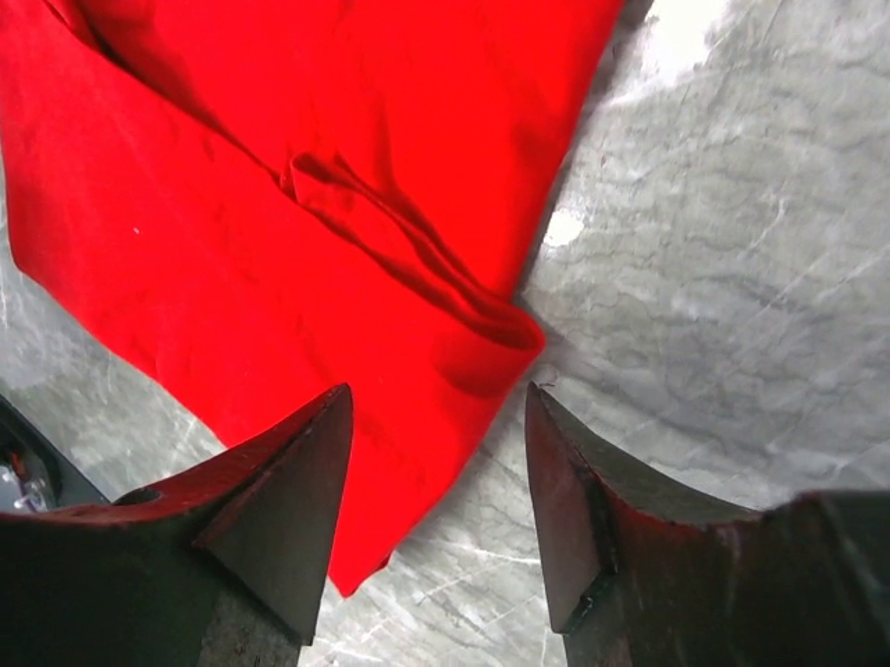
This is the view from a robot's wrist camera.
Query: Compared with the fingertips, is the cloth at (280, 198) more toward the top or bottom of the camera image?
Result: top
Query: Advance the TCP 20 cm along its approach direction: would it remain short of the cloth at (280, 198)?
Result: no
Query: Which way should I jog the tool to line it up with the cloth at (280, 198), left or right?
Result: left
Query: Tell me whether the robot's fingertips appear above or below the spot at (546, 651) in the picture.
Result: above
